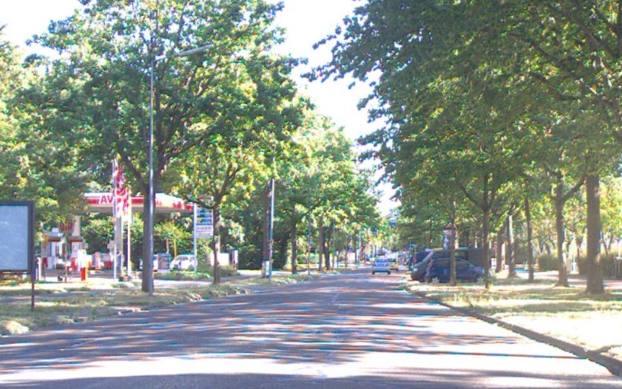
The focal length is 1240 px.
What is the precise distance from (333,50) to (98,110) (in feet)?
75.1

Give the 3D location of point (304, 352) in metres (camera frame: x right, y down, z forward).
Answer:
(-0.10, 2.39, 19.51)

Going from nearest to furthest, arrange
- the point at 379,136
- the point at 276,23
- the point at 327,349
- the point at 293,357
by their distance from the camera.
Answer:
the point at 293,357 → the point at 327,349 → the point at 276,23 → the point at 379,136

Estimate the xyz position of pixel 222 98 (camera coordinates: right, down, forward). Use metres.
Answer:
(-3.73, -3.86, 53.06)

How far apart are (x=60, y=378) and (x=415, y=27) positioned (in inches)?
524

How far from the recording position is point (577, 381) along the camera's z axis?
15511mm

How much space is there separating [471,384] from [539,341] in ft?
29.3

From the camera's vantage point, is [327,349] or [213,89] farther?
[213,89]

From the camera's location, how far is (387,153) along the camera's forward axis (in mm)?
50575

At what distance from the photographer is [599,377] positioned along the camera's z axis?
1617 cm

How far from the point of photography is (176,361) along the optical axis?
17874mm

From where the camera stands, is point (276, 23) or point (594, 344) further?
point (276, 23)

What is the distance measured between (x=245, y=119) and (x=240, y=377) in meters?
35.6

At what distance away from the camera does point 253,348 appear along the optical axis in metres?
20.1

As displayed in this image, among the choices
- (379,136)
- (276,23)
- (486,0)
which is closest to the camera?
(486,0)

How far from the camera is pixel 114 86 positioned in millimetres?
48102

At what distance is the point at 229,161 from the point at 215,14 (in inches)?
328

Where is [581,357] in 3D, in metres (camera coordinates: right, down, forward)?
(4.37, 2.52, 19.67)

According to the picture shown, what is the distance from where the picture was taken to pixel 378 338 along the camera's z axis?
23.3 meters

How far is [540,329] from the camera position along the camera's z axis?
2539cm

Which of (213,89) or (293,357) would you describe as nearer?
(293,357)

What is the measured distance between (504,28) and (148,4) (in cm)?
2269

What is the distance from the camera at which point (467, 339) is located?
23.4 metres
